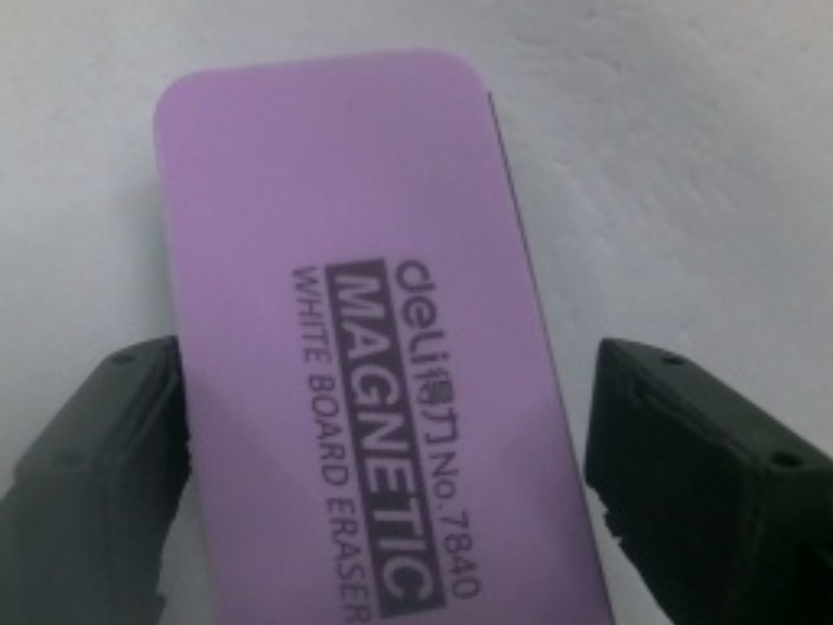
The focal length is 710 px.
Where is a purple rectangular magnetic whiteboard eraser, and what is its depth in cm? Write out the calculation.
Location: (414, 616)
Opposite edges: (194, 432), (556, 382)
Span in pixels = sqrt((556 - 194)^2 + (432 - 382)^2) = 365 px
Real span ≈ 4.2 cm
Depth = focal length * real span / span in pixels = 710 * 4.2 / 365 = 8.2 cm
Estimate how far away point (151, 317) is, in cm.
12.2
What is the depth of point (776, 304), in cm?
13.2
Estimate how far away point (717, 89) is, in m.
0.142
